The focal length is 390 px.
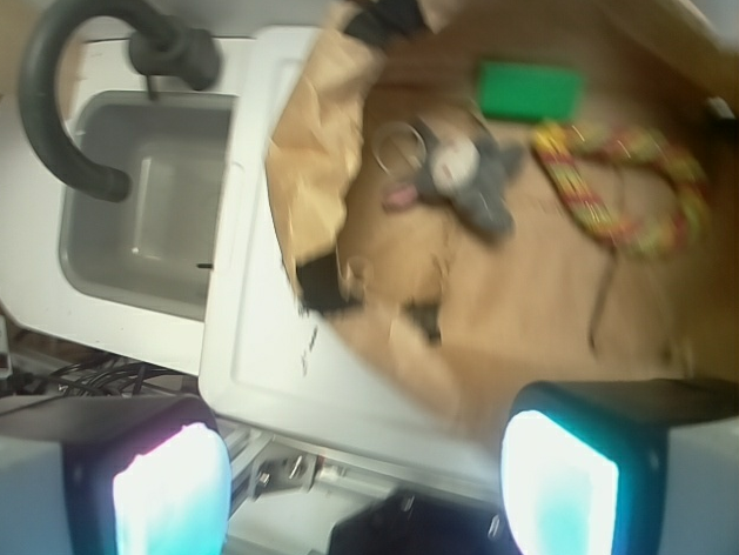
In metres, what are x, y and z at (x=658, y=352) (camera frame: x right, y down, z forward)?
(0.183, 0.047, 0.239)

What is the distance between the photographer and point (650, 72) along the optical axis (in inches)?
8.59

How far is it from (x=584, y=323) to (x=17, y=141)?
52.2cm

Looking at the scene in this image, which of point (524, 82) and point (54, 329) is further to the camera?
point (54, 329)

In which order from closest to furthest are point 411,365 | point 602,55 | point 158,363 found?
point 411,365
point 602,55
point 158,363

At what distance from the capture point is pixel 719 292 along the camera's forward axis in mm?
212

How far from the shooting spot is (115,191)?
24.0 centimetres

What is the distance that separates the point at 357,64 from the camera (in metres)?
0.160

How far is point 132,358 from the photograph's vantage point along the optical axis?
31.9 centimetres

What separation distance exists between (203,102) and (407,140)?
0.171 m

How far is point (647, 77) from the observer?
22.3 centimetres

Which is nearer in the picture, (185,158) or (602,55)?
(602,55)

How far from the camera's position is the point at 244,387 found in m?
0.282

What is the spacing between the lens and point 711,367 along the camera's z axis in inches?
7.84

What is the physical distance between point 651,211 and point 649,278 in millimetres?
42

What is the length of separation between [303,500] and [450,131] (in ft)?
0.977

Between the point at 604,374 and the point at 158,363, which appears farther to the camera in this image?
the point at 158,363

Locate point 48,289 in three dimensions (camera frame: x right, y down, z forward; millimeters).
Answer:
(-298, 11, 330)

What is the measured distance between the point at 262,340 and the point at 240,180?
11.8 cm

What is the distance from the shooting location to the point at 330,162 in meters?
0.169

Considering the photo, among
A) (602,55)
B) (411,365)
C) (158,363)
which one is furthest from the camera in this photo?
(158,363)

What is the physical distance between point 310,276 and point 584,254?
0.189m

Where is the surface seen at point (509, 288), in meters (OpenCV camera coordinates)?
(0.092, 0.007, 0.256)
